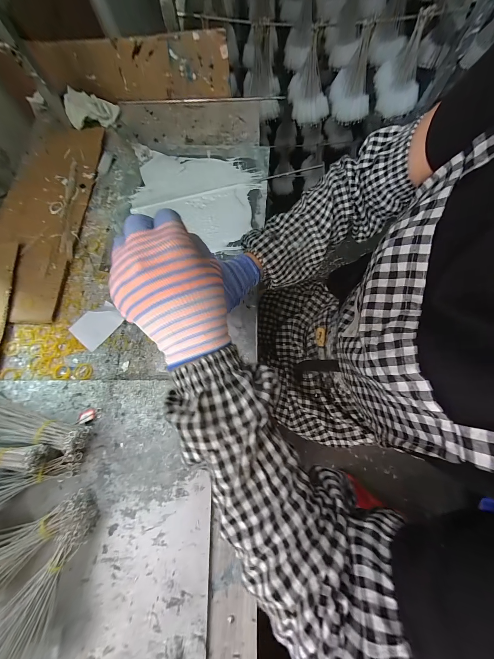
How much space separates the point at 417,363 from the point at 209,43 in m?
0.747

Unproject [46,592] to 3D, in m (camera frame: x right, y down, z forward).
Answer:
(-0.260, 0.341, 0.297)

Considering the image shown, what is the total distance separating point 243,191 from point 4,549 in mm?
719

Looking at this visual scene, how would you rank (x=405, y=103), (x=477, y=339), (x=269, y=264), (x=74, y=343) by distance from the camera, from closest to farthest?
(x=477, y=339), (x=269, y=264), (x=74, y=343), (x=405, y=103)

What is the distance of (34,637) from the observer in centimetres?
28.9

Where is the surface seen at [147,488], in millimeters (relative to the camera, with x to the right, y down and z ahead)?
(-160, 257, 371)

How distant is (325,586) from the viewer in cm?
15.2

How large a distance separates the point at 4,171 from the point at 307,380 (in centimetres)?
91.1

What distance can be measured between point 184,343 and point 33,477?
0.382 m

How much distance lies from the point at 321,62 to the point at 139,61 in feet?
4.049

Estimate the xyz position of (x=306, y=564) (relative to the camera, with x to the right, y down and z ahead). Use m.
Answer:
(0.040, 0.159, 0.155)

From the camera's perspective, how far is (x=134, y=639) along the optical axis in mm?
322

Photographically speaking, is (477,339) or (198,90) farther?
(198,90)

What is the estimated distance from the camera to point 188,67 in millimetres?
539

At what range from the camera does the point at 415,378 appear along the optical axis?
0.188m

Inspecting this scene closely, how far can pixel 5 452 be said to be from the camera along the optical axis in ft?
1.099

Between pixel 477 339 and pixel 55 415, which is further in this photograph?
pixel 55 415

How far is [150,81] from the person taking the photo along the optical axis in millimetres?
555

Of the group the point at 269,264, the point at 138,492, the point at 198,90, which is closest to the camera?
the point at 269,264

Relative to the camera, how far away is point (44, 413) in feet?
1.305

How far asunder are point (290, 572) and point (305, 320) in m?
0.415

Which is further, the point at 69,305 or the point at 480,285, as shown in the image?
the point at 69,305

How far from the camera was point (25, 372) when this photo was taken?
42.8 cm
